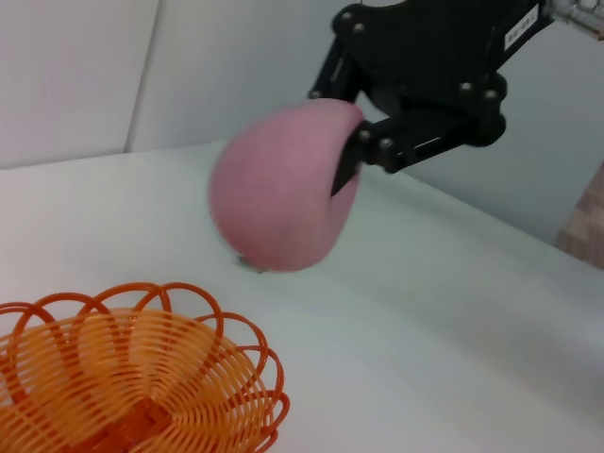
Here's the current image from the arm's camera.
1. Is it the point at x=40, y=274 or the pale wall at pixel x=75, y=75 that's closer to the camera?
The point at x=40, y=274.
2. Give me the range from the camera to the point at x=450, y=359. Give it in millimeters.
About 428 millimeters.
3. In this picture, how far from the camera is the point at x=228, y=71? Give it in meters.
About 0.633 meters.
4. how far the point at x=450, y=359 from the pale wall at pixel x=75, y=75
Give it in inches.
About 14.4 inches.
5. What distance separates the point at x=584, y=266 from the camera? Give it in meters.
About 0.750 meters.
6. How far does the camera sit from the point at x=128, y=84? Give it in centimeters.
About 51.7 centimeters.
